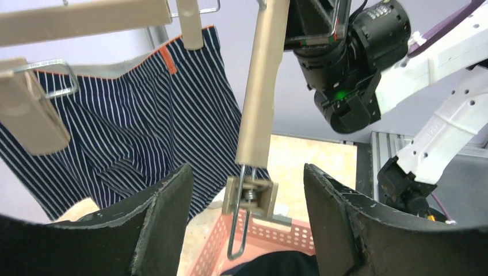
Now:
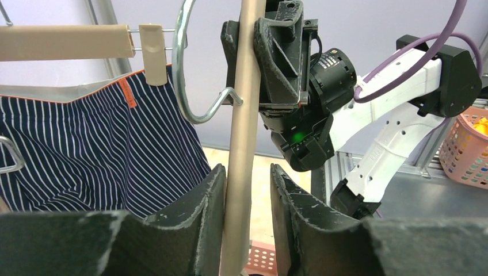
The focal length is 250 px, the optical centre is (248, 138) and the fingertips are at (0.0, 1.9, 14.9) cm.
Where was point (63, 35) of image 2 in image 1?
[109, 9]
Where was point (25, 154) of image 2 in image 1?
[85, 126]
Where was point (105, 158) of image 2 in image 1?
[152, 127]
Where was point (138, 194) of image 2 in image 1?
[184, 160]
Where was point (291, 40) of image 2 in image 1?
out of view
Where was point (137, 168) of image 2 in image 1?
[181, 135]
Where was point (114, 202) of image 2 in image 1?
[162, 169]
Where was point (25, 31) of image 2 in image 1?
[78, 8]
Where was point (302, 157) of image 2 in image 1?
[343, 115]
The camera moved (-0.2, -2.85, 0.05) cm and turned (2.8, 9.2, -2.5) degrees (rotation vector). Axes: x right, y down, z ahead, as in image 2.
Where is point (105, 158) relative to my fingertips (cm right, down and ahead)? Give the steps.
Same point in image 1: (152, 127)
Lens distortion: small
Without the rotation = (152, 127) rotated by (-2.8, -9.2, 2.5) degrees = (103, 133)
Disparity in y = 133 - 158 = -25 px
Pixels from centre = 133 - 138 = -5 px
Depth = (focal length · move down - pixels from centre · move ahead) / disparity = (250 · (-2.85) - (-5) · 0.05) / (-25) = (-712.5 - (-0.25)) / (-25) = -712.25 / (-25) = 28.5 cm
Right of the camera = (x - centre x) · depth / focal length = (105 - 248) · 28.5 / 250 = -16.3 cm
Down from the camera = (y - centre y) · depth / focal length = (158 - 138) · 28.5 / 250 = 2.3 cm
Offset = (right, down, depth) - fingertips = (-16.3, 2.3, 28.5) - (0.0, 1.9, 14.9) = (-16.3, 0.4, 13.6) cm
If I closed now, would that point be between the fingertips? no
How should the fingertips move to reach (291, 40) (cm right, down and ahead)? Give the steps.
Same point in image 1: out of view, so can't triangulate
Estimated depth ≈ 20.7 cm
Right of the camera = (x - centre x) · depth / focal length = (291 - 248) · 20.7 / 250 = 3.6 cm
Down from the camera = (y - centre y) · depth / focal length = (40 - 138) · 20.7 / 250 = -8.1 cm
Offset = (right, down, depth) - fingertips = (3.6, -8.1, 20.7) - (0.0, 1.9, 14.9) = (3.6, -10.0, 5.8) cm
If I closed now, would that point be between the fingertips? no
